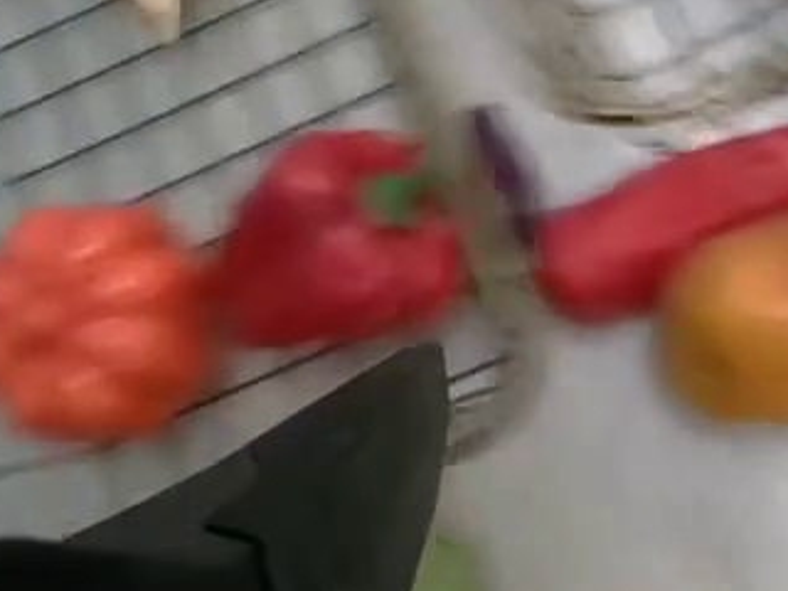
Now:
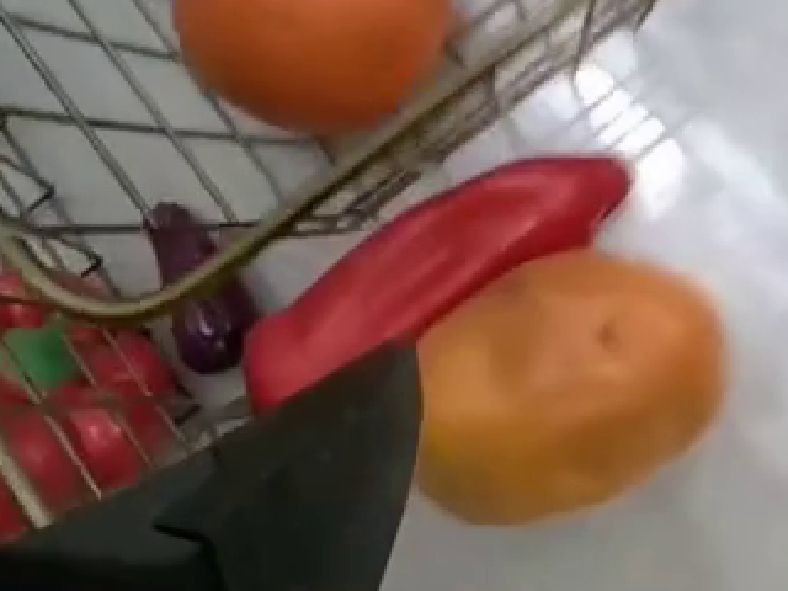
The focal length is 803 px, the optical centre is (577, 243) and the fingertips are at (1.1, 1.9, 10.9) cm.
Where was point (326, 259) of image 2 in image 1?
[621, 171]
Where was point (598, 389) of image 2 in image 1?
out of view
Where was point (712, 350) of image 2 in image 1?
out of view
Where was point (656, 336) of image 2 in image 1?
out of view
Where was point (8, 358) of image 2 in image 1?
[367, 192]
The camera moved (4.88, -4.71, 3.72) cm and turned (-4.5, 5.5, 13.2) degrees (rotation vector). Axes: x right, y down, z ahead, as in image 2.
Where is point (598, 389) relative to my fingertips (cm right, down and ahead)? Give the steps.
Match in image 1: out of view, so can't triangulate
Depth ≈ 19.1 cm
Right of the camera = (x - centre x) × depth / focal length = (598 - 577) × 19.1 / 803 = 0.5 cm
Down from the camera = (y - centre y) × depth / focal length = (389 - 243) × 19.1 / 803 = 3.5 cm
Offset = (right, down, depth) - fingertips = (0.5, 3.5, 19.1) - (1.1, 1.9, 10.9) = (-0.6, 1.6, 8.2) cm
Between the fingers? no
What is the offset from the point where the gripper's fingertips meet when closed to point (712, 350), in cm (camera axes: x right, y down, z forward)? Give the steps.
Match in image 1: out of view, so can't triangulate
Depth ≈ 20.5 cm
Right of the camera = (x - centre x) × depth / focal length = (712 - 577) × 20.5 / 803 = 3.4 cm
Down from the camera = (y - centre y) × depth / focal length = (350 - 243) × 20.5 / 803 = 2.7 cm
Offset = (right, down, depth) - fingertips = (3.4, 2.7, 20.5) - (1.1, 1.9, 10.9) = (2.3, 0.8, 9.6) cm
Between the fingers? no
